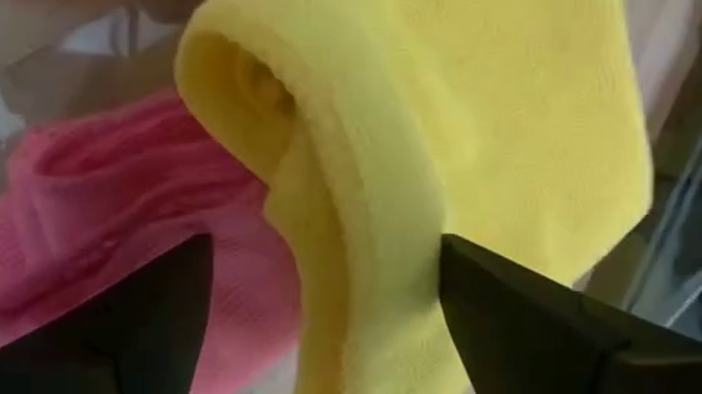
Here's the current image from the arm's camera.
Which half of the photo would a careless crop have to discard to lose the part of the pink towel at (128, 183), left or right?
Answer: left
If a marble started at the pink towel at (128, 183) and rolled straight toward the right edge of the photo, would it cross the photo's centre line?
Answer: yes
